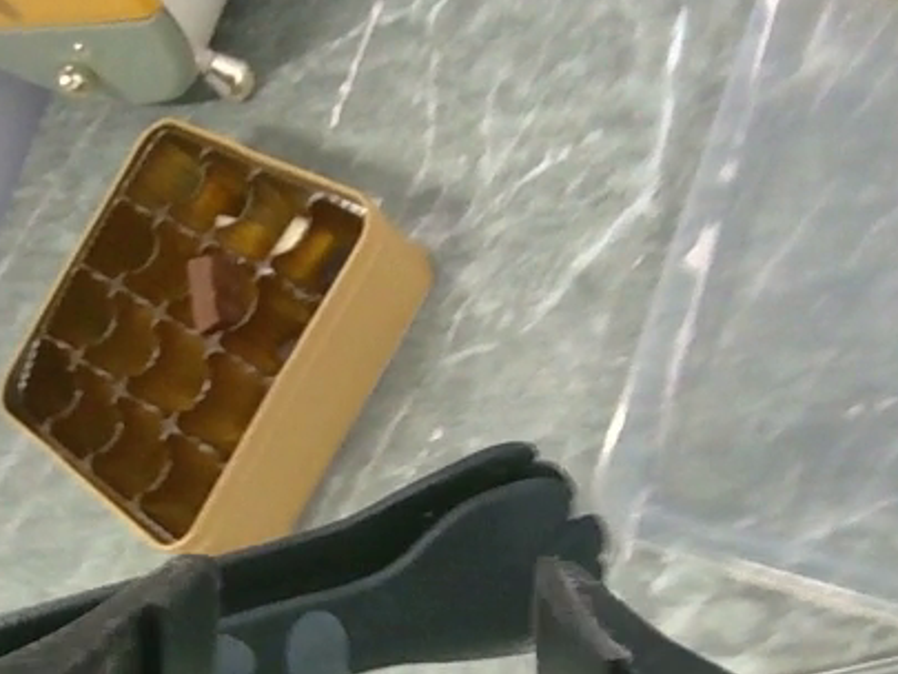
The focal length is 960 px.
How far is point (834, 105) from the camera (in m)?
0.381
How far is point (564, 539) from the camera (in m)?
0.189
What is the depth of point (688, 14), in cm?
42.9
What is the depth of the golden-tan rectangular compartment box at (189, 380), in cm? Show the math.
Physical span: about 18.2 cm
Opposite edges: (117, 509), (307, 173)
Span in the image = sqrt((307 - 117)^2 + (509 - 173)^2) = 386 px
Depth = focal length * physical span / span in the image = 960 * 18.2 / 386 = 45.3 cm
